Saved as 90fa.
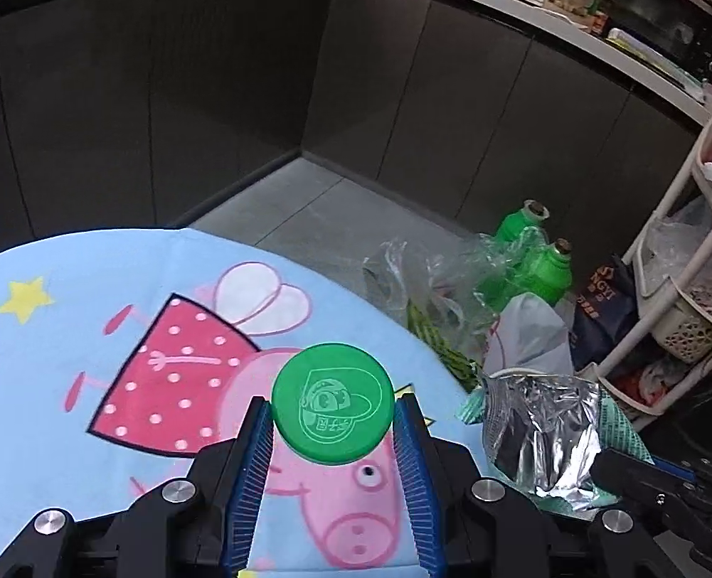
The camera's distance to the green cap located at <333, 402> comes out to 11.9 cm.
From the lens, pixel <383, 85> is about 128.1 cm away.
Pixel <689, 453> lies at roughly 72.5 cm from the camera.
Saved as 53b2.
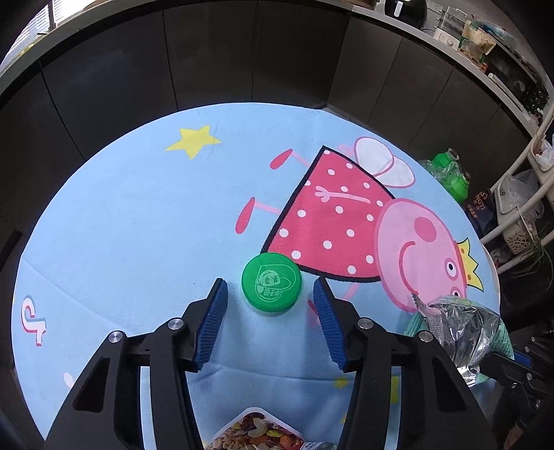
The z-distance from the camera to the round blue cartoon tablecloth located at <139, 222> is 14.4 cm.
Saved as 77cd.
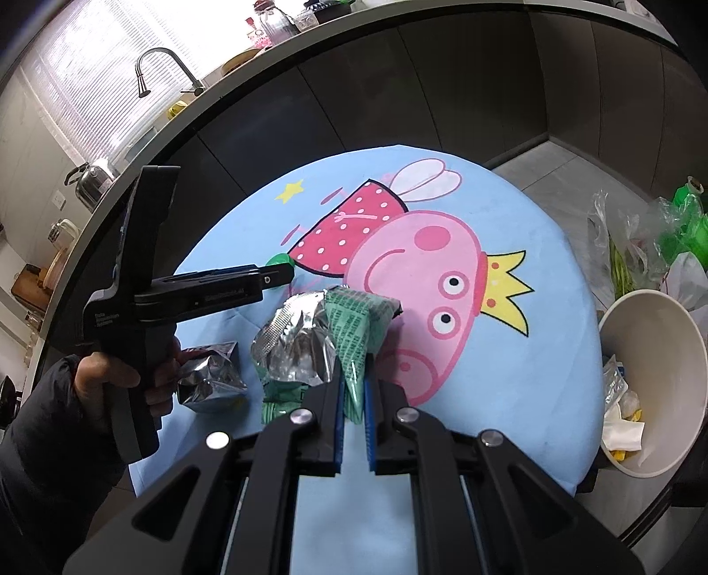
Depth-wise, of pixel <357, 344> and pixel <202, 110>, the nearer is pixel <357, 344>.
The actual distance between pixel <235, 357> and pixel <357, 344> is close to 16.8 cm.
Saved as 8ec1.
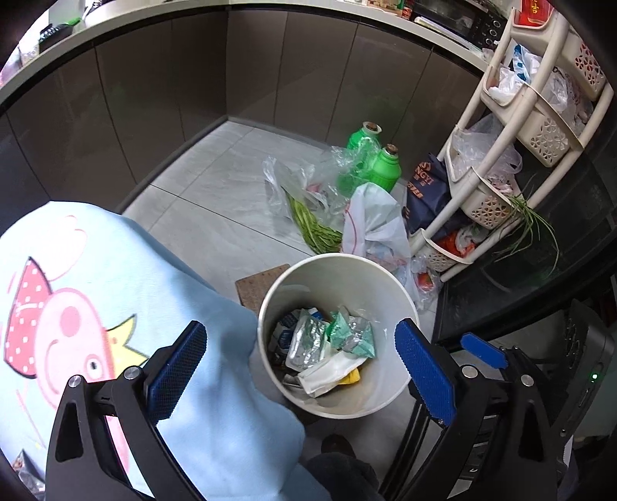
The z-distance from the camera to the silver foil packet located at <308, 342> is 36.1 cm.
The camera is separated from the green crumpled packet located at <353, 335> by 35.7 cm.
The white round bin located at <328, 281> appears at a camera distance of 34.4 cm.
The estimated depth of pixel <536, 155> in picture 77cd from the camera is 96.5 cm.
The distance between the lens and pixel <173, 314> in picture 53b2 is 11.8 cm.
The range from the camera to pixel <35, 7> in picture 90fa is 44.9 cm.
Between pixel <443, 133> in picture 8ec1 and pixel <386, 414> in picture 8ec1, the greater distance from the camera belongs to pixel <443, 133> in picture 8ec1.
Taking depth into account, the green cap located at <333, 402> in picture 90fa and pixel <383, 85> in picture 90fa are 134.8 cm apart.
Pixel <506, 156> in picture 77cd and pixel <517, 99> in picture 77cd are 29.4 cm apart.
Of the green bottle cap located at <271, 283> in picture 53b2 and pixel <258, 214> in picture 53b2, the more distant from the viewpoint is pixel <258, 214> in picture 53b2.
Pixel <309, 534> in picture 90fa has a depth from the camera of 22.4 cm.
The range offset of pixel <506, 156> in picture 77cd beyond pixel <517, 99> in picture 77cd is 21.4 cm.
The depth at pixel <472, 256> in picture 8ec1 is 66.2 cm.
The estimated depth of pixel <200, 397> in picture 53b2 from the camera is 9.5 cm.
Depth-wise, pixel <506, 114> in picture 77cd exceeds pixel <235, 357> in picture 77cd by 60.5 cm.
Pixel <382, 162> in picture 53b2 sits 19.5 cm from the camera.
